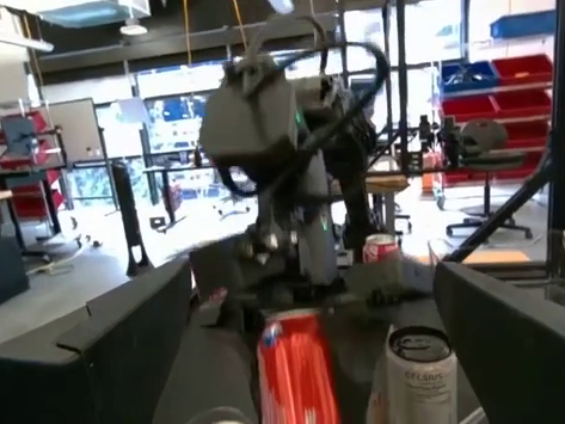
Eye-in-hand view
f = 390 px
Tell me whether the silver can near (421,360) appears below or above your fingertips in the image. below
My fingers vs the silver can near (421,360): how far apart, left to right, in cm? 10.5 right
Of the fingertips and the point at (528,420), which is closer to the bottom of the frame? the point at (528,420)
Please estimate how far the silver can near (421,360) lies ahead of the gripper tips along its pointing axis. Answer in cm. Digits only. 15.9
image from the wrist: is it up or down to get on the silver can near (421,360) down
